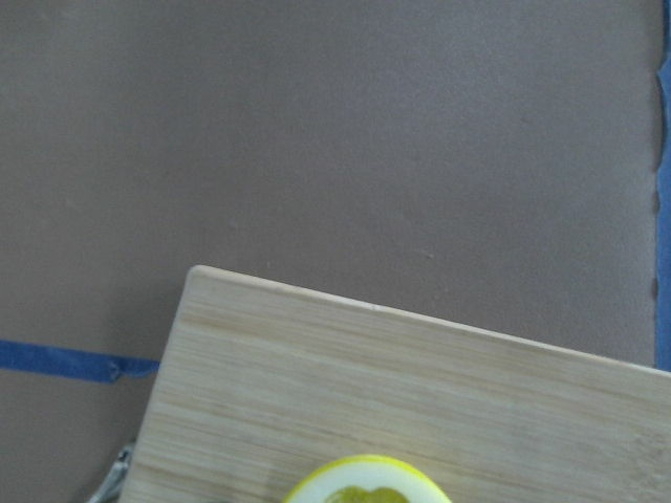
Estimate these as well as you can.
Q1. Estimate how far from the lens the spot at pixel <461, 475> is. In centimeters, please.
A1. 15.0 centimeters

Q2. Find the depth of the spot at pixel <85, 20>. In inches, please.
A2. 8.2 inches

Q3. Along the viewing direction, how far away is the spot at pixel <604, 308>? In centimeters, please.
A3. 17.8 centimeters

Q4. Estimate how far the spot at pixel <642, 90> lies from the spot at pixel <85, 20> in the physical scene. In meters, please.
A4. 0.236 meters

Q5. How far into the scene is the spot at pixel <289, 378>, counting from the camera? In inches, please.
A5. 6.1 inches

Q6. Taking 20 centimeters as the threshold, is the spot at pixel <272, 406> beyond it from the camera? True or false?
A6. false

